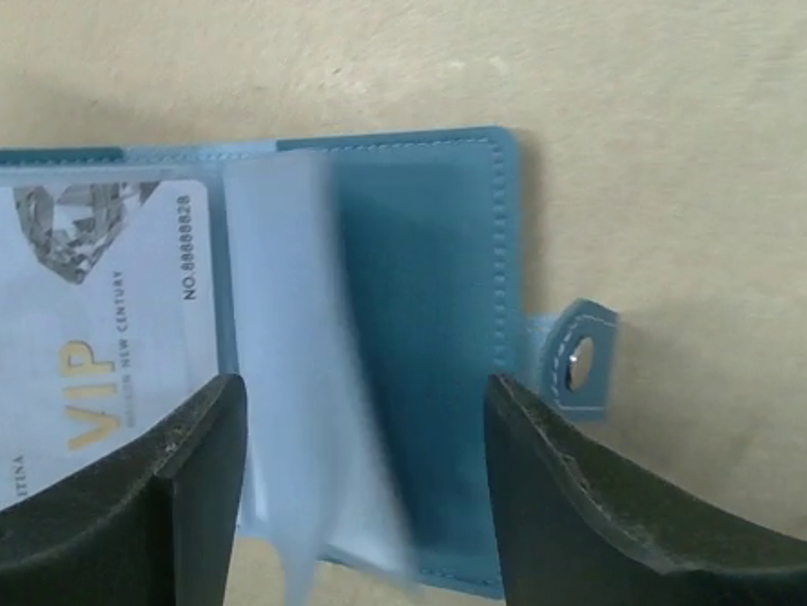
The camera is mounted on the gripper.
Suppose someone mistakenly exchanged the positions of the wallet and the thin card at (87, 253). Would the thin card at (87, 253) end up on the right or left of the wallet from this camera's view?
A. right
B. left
A
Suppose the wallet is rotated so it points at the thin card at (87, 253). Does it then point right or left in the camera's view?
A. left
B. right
A
